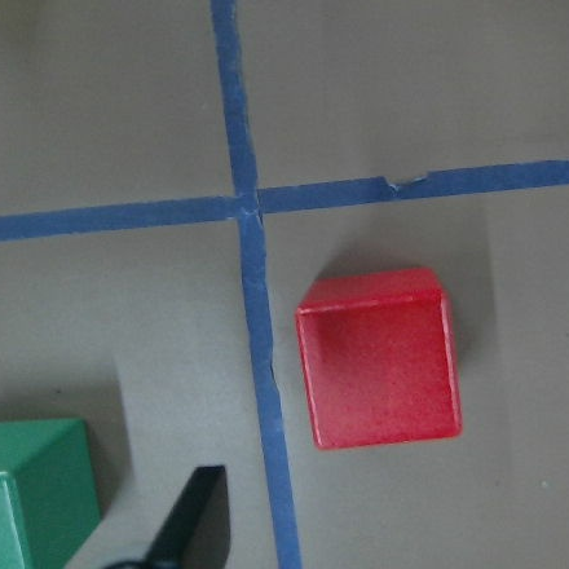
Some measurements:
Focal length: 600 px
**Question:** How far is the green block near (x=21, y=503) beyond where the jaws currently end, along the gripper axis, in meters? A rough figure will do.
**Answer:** 0.04m

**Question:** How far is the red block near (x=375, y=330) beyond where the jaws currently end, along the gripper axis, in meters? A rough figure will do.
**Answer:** 0.03m

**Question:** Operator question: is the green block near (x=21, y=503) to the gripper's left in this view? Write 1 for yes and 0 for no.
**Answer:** 1

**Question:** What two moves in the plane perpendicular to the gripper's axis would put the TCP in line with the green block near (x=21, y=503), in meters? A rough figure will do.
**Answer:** 0.13m to the left and 0.03m down

